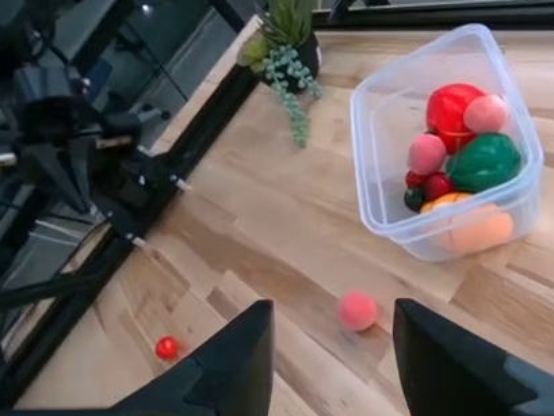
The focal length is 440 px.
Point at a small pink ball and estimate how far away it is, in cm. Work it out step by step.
Pixel: (427, 157)
Opposite edges: (427, 134), (427, 175)
Size in pixels = 175 - 134 = 41 px
Physical size ~ 3.3 cm
Depth = focal length * physical size / size in pixels = 440 * 3.3 / 41 = 35.4 cm
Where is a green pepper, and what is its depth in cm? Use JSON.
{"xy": [484, 167], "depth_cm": 33.0}
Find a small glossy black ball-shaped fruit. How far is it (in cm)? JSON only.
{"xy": [415, 194], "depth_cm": 37.8}
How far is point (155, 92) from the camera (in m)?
3.591
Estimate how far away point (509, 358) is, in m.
0.073
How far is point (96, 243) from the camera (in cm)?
74.5
